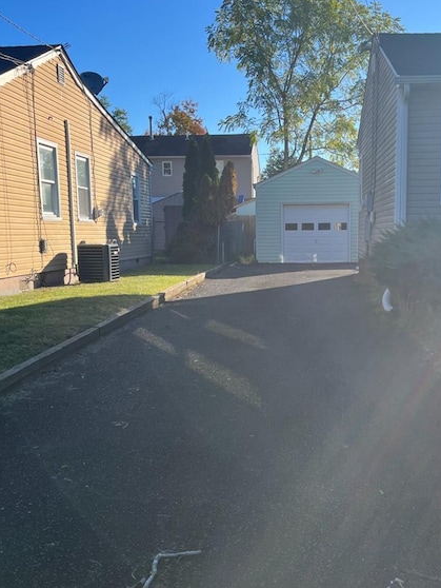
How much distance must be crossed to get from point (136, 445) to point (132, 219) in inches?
688

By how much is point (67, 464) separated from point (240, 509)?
1.38 meters

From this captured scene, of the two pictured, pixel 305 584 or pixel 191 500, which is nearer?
pixel 305 584

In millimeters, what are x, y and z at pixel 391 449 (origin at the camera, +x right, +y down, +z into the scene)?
(1210, 1102, 4336)

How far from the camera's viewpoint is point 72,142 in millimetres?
16266

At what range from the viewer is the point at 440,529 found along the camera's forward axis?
3.16 meters

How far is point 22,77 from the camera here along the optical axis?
535 inches

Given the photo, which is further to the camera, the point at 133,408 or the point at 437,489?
the point at 133,408

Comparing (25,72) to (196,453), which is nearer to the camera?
(196,453)

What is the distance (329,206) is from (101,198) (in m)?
9.89

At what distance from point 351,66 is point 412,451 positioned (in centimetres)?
3636

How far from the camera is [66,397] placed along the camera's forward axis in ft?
19.2

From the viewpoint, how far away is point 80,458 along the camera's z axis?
14.3 feet

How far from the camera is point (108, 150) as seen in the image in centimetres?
1918

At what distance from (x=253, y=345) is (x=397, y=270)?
2304 mm

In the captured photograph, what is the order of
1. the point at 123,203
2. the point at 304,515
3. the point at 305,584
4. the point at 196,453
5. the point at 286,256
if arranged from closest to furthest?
the point at 305,584 < the point at 304,515 < the point at 196,453 < the point at 123,203 < the point at 286,256

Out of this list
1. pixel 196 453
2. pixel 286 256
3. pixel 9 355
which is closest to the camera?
pixel 196 453

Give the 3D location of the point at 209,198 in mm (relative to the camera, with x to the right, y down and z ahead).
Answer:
(-377, -3626, 24571)

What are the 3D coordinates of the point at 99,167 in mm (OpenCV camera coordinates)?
(-3376, -3538, 18313)

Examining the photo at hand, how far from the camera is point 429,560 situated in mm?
2884

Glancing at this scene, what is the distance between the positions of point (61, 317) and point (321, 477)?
20.4 feet

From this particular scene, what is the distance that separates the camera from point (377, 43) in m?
14.3

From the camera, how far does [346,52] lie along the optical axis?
1460 inches
